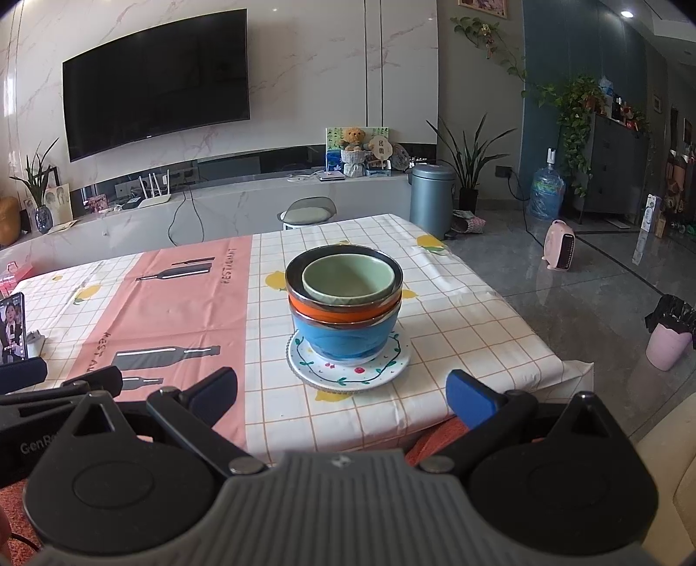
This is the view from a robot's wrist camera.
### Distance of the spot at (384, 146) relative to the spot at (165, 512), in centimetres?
202.7 centimeters

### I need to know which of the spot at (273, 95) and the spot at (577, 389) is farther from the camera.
the spot at (273, 95)

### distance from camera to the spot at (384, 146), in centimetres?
182.0 centimeters

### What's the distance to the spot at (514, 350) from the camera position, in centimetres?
39.5 centimeters

